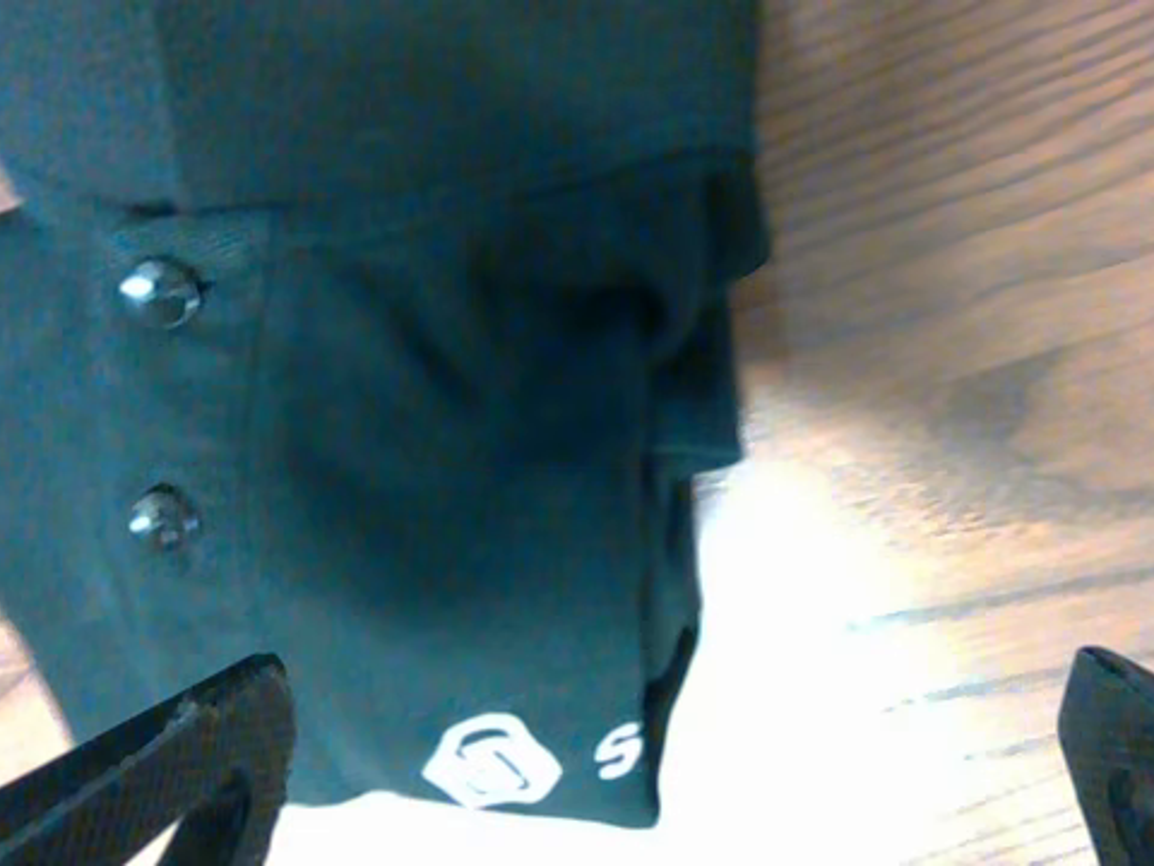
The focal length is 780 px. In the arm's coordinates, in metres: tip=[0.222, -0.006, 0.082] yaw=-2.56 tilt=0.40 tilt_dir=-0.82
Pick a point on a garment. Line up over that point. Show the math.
Garment: at (349, 417)
Where the gripper would land: (700, 563)
Gap right in the picture ≈ -0.057 m
Gap up in the picture ≈ 0.035 m
Picture right, in the arm's axes = (cos(yaw), sin(yaw)) = (cos(-2.56), sin(-2.56)) = (-0.836, -0.549)
Picture up, in the arm's axes = (-sin(yaw), cos(yaw)) = (0.549, -0.836)
Move = gap right × picture right + gap up × picture up = -0.057 × (-0.836, -0.549) + 0.035 × (0.549, -0.836) = (0.067, 0.002) m
Target = tip + move = (0.222, -0.006) + (0.067, 0.002) = (0.289, -0.004) m
Length of the move = √(0.067² + 0.002²) = 0.067 m
Lined up to begin with (within 0.02 m)? 0.067 ≥ 0.02, so no
